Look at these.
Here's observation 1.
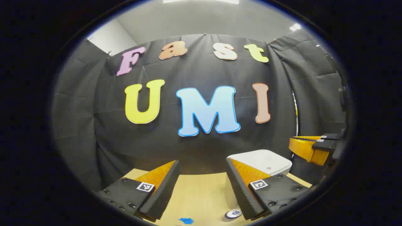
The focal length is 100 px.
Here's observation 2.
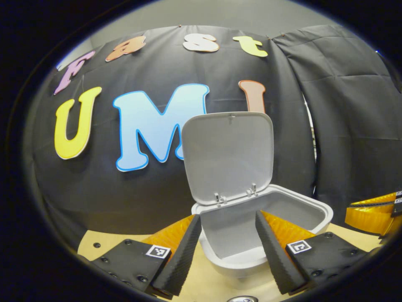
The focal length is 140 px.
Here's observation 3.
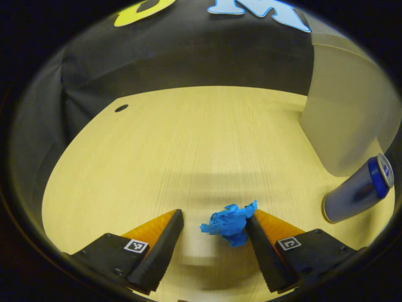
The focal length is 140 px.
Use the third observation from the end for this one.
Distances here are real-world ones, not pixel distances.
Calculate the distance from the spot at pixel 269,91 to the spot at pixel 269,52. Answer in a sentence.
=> From the spot at pixel 269,91 to the spot at pixel 269,52 it is 0.656 m.
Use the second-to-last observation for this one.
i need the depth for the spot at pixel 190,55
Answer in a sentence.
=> The range from the camera to the spot at pixel 190,55 is 0.553 m.
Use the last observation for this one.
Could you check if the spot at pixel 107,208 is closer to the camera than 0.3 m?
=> Yes.
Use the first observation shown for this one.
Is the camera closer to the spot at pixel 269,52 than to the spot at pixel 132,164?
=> No.
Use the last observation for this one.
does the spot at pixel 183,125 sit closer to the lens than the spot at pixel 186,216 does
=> No.
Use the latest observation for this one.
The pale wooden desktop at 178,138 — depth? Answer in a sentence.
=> Looking through the camera, the pale wooden desktop at 178,138 is about 0.279 m away.
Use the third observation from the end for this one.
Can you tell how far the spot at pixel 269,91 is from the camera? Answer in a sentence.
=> The spot at pixel 269,91 lies at roughly 0.729 m from the camera.
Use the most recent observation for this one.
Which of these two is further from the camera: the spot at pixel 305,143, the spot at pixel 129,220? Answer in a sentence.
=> For the spot at pixel 305,143 versus the spot at pixel 129,220, the deeper object is the spot at pixel 305,143.
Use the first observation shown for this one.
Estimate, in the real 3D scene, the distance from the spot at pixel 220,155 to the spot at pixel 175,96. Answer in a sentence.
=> The distance separating the spot at pixel 220,155 and the spot at pixel 175,96 is roughly 0.584 m.
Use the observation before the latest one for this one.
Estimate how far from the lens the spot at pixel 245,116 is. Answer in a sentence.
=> Looking through the camera, the spot at pixel 245,116 is about 0.268 m away.
